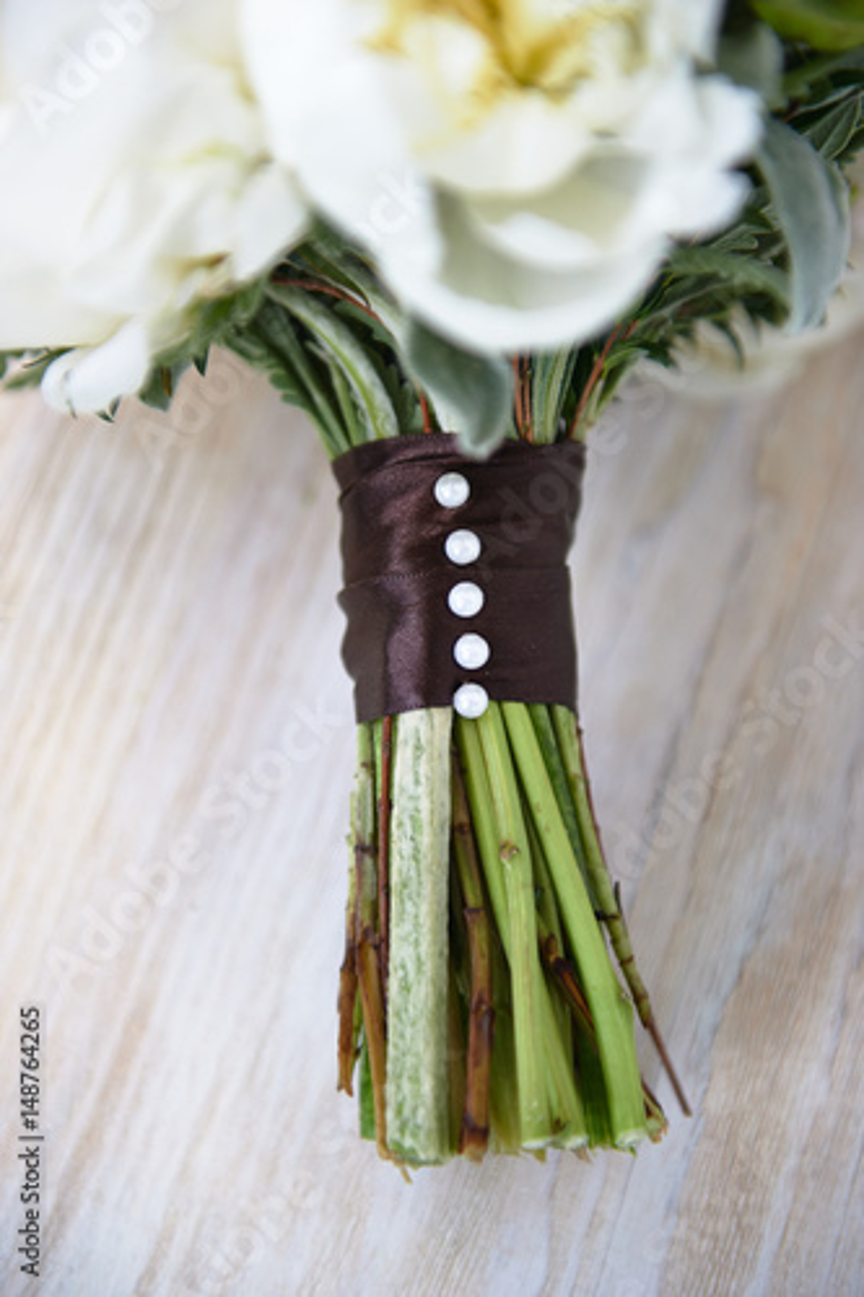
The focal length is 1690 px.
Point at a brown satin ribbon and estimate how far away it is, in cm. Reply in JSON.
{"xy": [426, 574], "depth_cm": 32.7}
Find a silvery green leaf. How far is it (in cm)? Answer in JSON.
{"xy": [805, 219], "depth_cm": 28.1}
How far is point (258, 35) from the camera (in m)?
0.26
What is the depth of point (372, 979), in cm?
33.0
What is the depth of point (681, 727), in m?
0.40
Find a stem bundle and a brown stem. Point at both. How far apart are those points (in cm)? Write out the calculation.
Stem bundle: at (486, 942), depth ≈ 32.4 cm
Brown stem: at (476, 976), depth ≈ 32.1 cm
Gap across the image ≈ 0.6 cm
Depth gap = 32.4 − 32.1 = 0.3 cm
Distance = √(gap across the image² + depth gap²) = √(0.6² + 0.3²) = 0.7 cm
